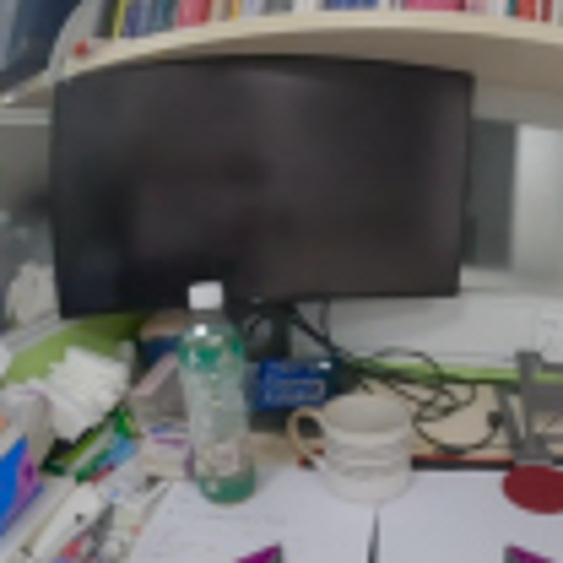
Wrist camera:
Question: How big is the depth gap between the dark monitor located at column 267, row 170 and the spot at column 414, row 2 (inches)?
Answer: 6.7 inches.

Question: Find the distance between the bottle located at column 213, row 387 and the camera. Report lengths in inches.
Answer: 15.9 inches.

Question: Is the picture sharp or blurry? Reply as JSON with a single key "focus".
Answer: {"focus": "blurry"}

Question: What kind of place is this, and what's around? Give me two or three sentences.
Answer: This is a cluttered desk with a large dark monitor standing under a shelf of books. In front of the screen are a clear plastic bottle with a white cap, a pale mug and some white paper. Crumpled tissues and assorted clutter fill the left side, and tangled black cables lie on the right.

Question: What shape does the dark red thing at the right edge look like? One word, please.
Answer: Oval

